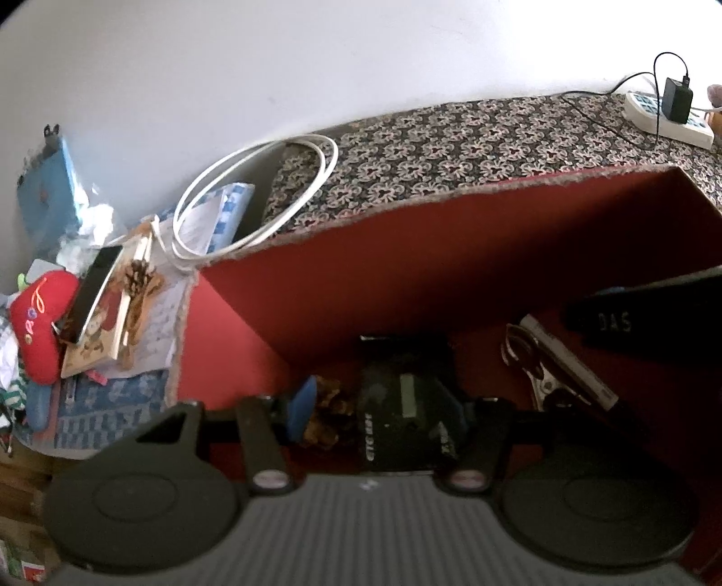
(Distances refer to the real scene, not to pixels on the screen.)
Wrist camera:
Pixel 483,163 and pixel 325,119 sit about twenty-seven centimetres from each other.
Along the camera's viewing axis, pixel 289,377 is twenty-four centimetres out.
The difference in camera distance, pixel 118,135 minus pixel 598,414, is twenty-four centimetres.
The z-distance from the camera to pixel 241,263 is sixteen centimetres.
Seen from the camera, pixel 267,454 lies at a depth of seven centimetres.
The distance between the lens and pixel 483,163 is thirty-six centimetres.
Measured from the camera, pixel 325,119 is forty-eight centimetres away.
